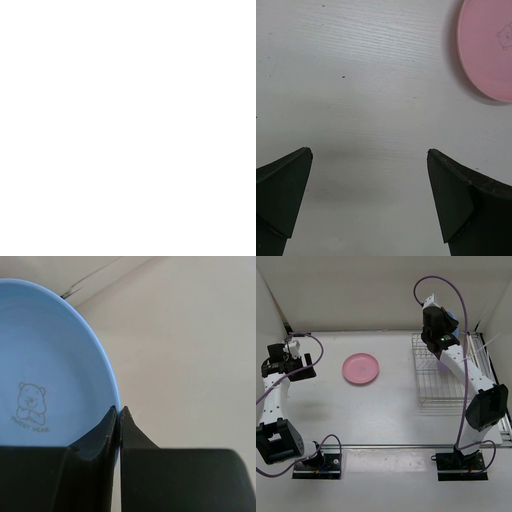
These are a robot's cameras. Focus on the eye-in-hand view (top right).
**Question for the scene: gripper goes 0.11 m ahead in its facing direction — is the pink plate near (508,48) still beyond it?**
yes

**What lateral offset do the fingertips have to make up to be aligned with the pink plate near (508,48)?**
right 8.3 in

